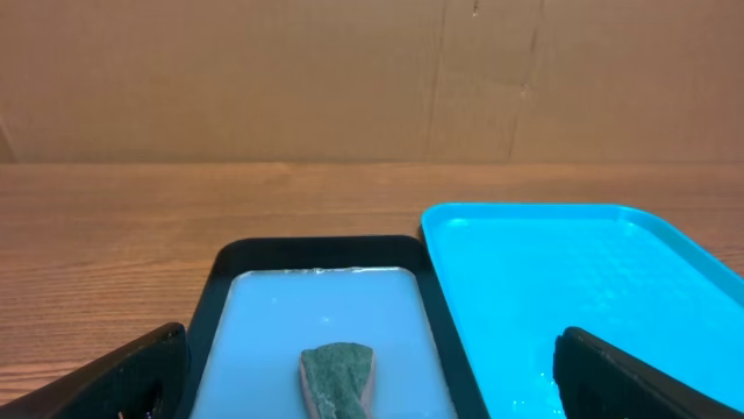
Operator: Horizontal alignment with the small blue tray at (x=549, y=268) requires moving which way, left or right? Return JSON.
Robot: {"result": "right"}
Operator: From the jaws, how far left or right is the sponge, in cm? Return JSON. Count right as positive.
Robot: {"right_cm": -2.4}
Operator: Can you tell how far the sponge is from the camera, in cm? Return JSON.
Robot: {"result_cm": 25.5}
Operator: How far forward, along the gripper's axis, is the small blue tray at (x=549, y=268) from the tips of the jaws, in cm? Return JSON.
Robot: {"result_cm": 25.5}
